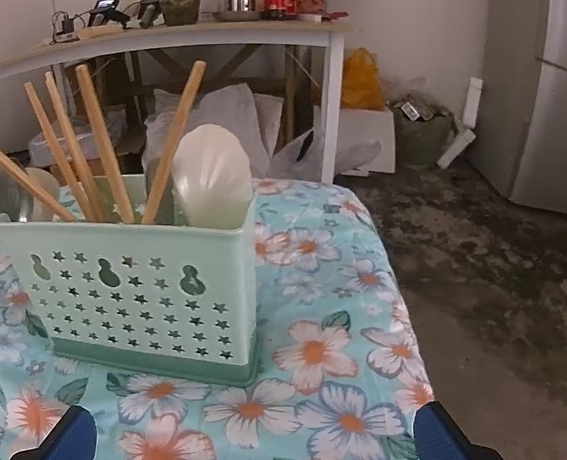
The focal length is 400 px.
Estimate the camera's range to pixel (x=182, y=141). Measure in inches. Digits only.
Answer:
10
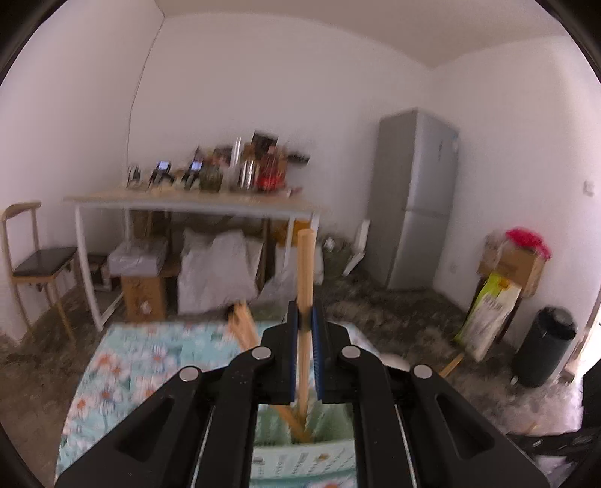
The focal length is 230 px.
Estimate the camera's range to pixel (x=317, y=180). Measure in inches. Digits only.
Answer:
82
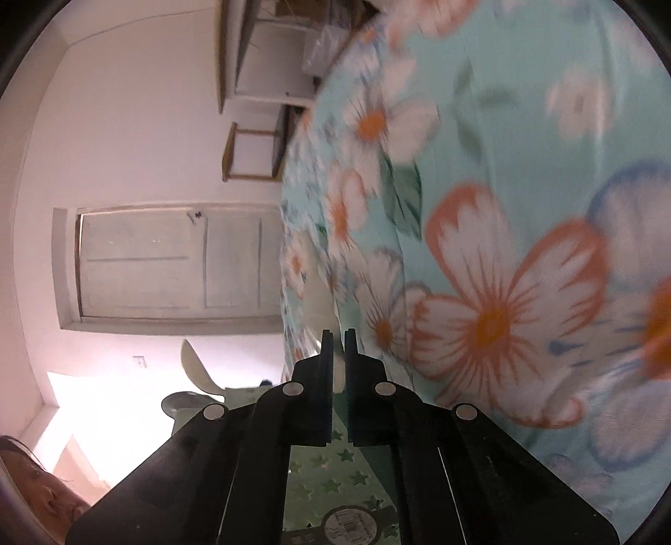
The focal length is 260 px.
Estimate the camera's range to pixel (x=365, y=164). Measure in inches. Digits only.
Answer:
4
